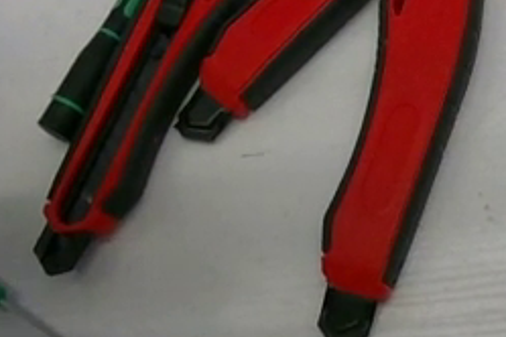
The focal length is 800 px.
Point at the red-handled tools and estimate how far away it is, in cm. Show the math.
Location: (403, 132)
Edges: (359, 131), (442, 153)
Span in pixels = sqrt((442 - 359)^2 + (153 - 131)^2) = 86 px
Physical span ≈ 3.1 cm
Depth = focal length * physical span / span in pixels = 800 * 3.1 / 86 = 28.8 cm
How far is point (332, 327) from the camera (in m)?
0.290
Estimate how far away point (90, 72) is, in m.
0.326
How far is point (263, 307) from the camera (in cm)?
30.3
